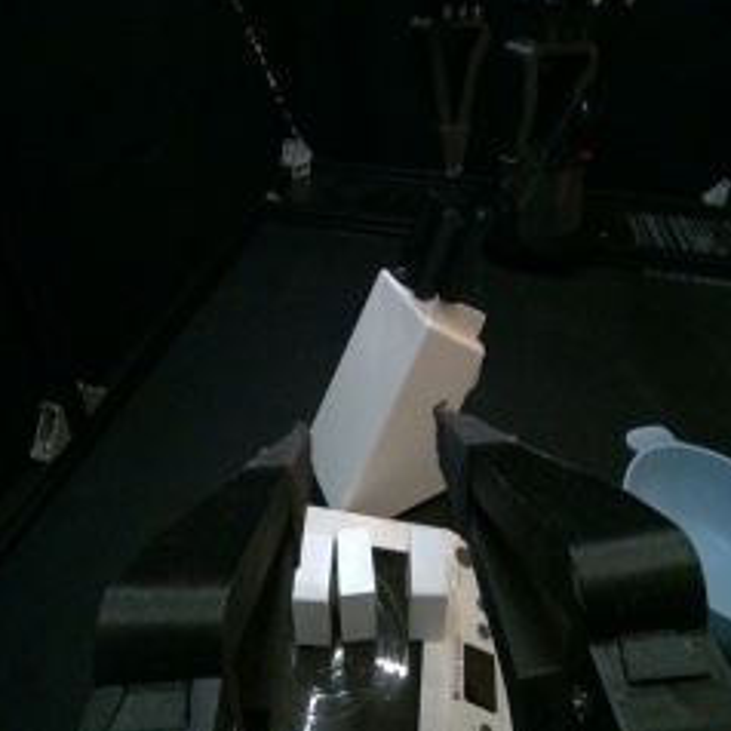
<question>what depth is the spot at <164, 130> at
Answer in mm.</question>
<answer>568 mm.</answer>
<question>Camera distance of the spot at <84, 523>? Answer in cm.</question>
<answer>39.2 cm.</answer>
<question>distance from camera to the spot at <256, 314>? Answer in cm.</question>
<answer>59.1 cm.</answer>
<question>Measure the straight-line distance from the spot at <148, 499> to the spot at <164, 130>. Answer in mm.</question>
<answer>339 mm.</answer>
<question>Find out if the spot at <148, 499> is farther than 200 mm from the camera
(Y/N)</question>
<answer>Y.</answer>
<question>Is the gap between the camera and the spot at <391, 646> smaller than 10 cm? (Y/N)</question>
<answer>N.</answer>
